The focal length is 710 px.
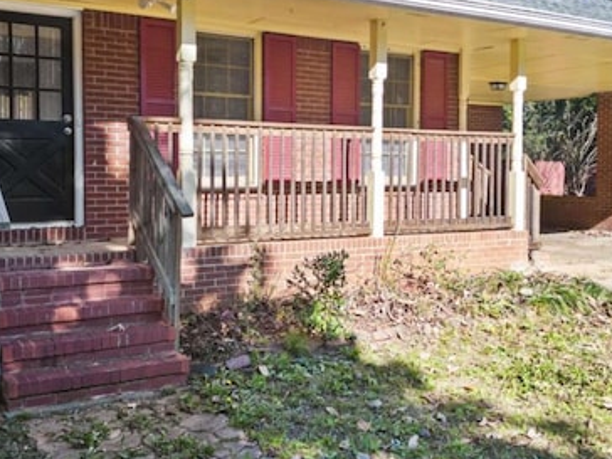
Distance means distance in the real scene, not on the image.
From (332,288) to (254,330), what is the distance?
3.66 feet

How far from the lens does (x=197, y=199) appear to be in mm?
6559

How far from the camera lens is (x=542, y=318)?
6601 millimetres

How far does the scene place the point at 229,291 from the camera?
6503 mm

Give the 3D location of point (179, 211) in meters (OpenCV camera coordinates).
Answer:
(-0.89, -0.13, 5.02)

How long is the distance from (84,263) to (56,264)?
0.79ft

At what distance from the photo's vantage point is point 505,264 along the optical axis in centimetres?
827

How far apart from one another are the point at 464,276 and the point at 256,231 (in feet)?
8.12

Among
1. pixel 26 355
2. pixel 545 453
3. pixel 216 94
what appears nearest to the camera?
pixel 545 453

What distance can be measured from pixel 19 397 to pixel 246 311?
7.37 feet

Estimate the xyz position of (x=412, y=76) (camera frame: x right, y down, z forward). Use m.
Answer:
(1.49, -2.13, 9.77)

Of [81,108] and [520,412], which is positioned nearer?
[520,412]

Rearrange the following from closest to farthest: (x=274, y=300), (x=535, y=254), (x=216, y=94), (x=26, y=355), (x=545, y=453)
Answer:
1. (x=545, y=453)
2. (x=26, y=355)
3. (x=274, y=300)
4. (x=216, y=94)
5. (x=535, y=254)

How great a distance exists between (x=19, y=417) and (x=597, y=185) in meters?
12.5

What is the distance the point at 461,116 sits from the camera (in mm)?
10065

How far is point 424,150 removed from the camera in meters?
7.78

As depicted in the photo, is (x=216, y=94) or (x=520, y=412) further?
(x=216, y=94)

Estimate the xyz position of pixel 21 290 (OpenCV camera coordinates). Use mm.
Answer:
(-2065, 434, 5234)

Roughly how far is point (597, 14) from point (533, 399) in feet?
20.1

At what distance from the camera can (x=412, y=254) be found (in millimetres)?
7582

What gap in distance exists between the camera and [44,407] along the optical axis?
4.52 m

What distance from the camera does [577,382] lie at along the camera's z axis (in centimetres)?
500

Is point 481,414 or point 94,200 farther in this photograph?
point 94,200
